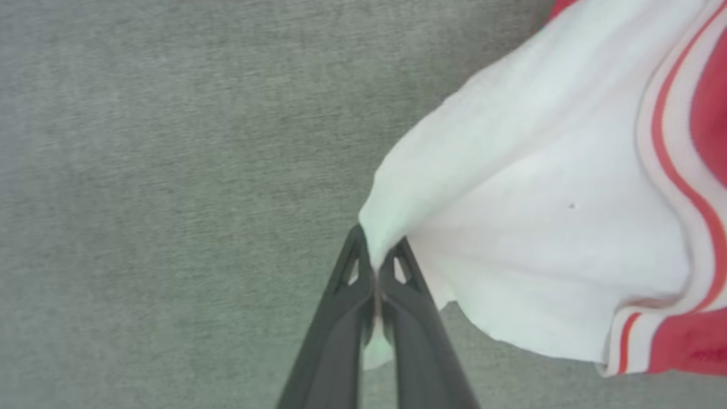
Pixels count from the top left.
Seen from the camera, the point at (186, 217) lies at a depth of 5.6 inches.
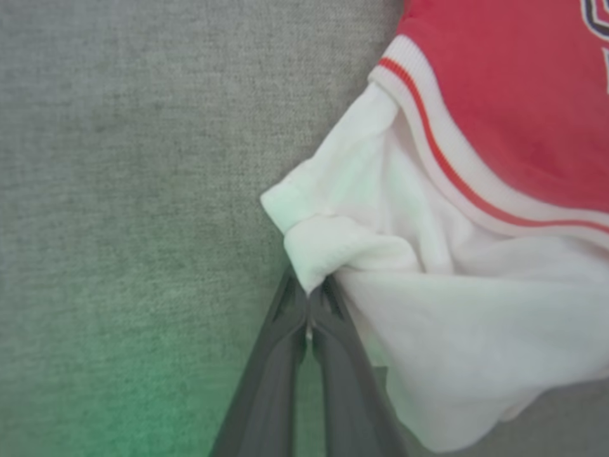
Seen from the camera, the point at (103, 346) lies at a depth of 3.6 inches.
